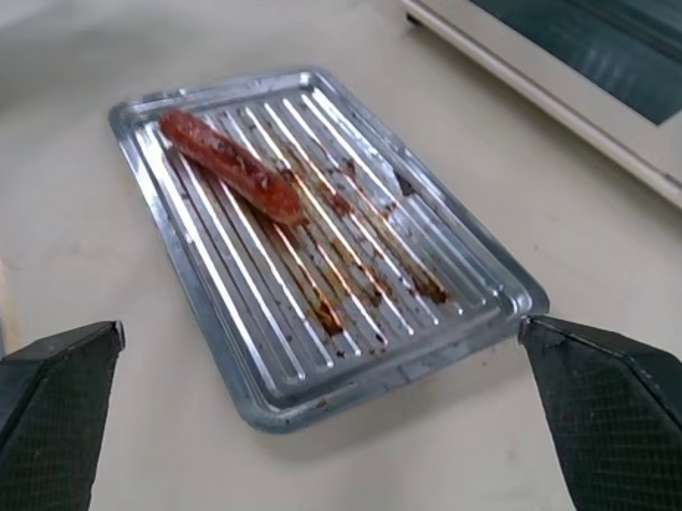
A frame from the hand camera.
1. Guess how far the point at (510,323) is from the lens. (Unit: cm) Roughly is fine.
26 cm
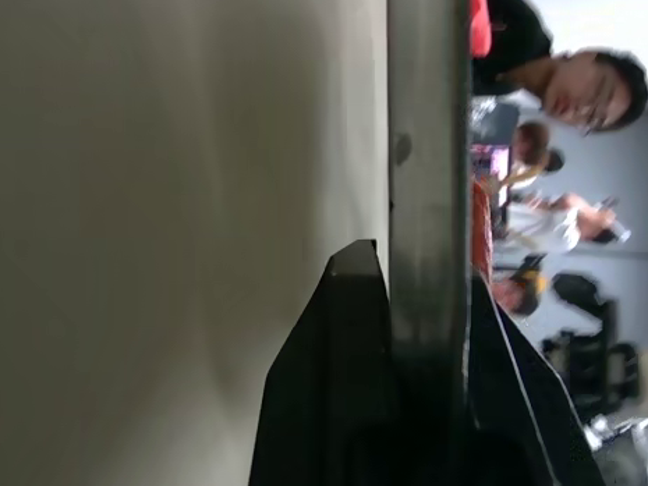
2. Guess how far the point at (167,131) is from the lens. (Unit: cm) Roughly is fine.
10 cm
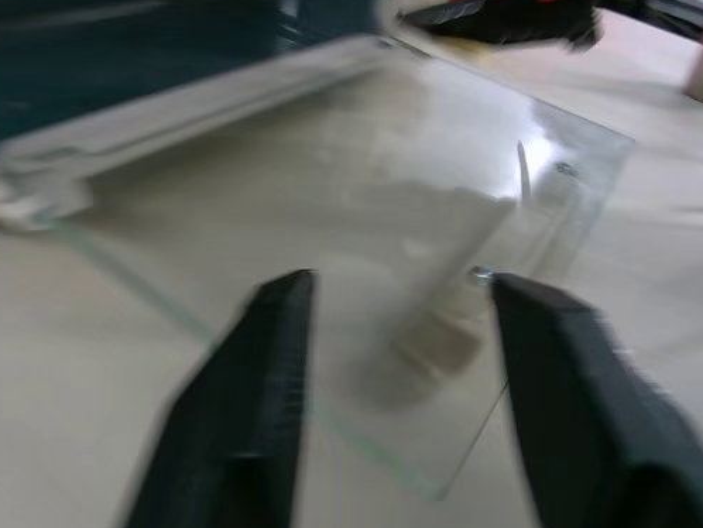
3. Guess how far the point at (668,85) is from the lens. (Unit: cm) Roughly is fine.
48 cm
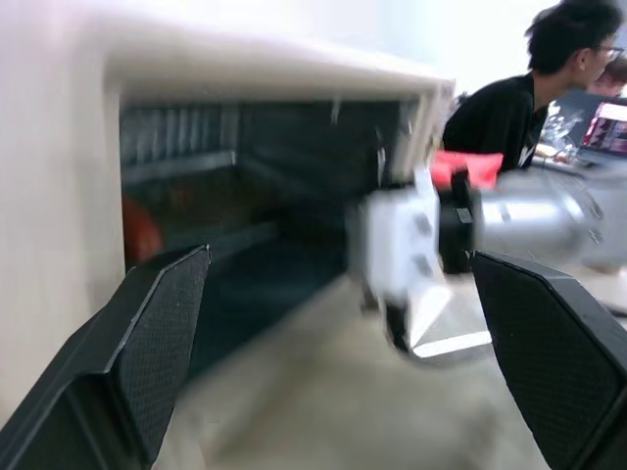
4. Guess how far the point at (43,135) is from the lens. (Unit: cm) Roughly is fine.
10 cm
